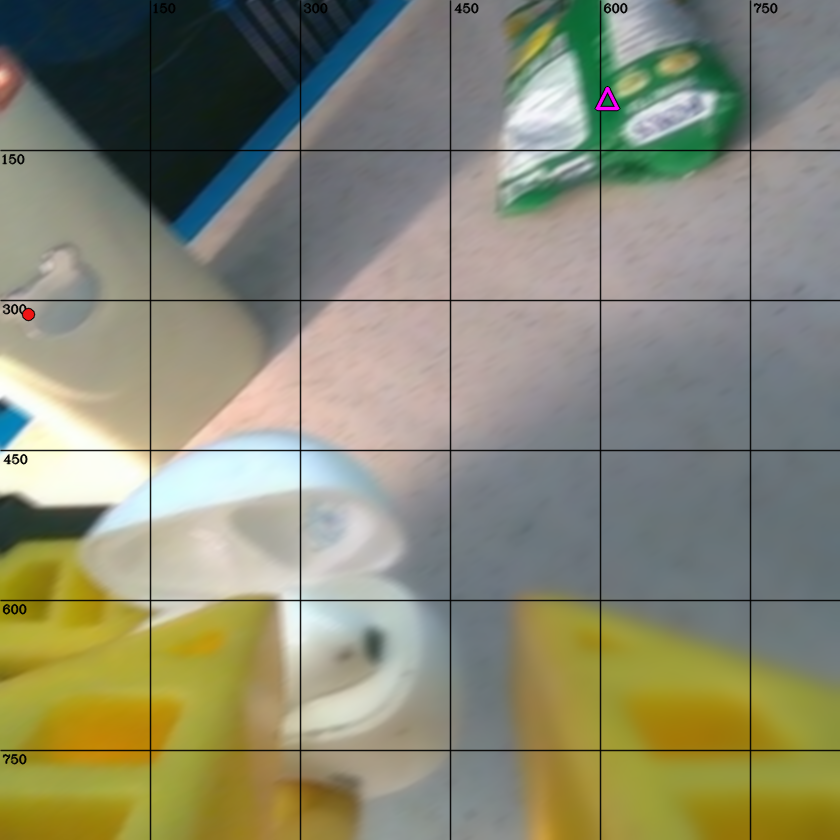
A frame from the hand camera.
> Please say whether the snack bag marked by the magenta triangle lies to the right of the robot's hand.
Yes
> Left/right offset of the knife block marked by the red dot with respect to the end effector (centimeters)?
left: 17.5
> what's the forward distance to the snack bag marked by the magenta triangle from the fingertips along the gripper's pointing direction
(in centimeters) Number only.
37.9
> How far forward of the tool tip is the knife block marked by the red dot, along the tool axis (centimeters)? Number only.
31.6
